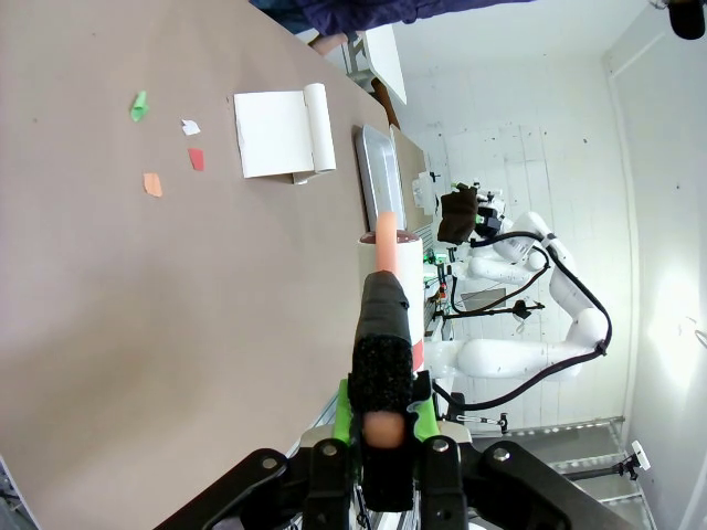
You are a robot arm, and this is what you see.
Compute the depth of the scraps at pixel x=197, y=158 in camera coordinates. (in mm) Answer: Around 365 millimeters
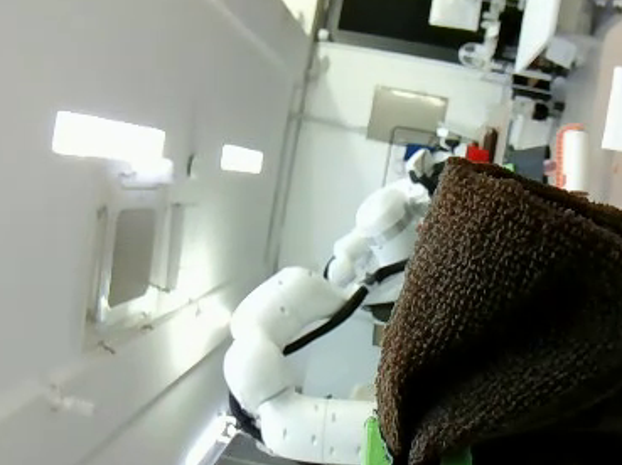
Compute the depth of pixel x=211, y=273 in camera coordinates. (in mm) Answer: Around 4373 millimeters
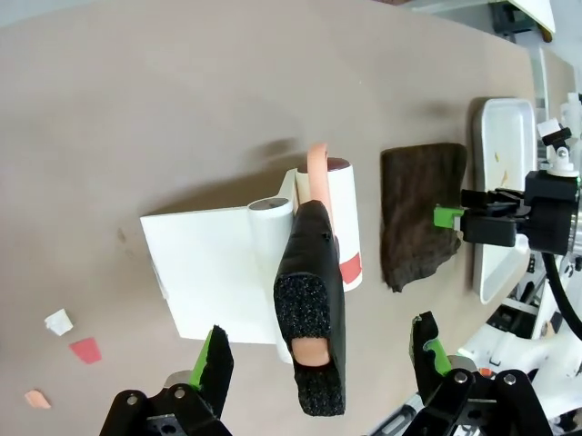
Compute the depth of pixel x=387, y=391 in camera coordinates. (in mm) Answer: Around 448 millimeters
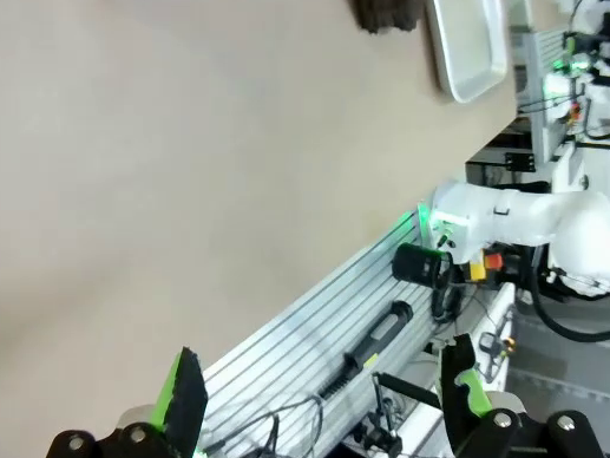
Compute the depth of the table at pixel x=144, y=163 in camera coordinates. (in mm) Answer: Around 312 millimeters
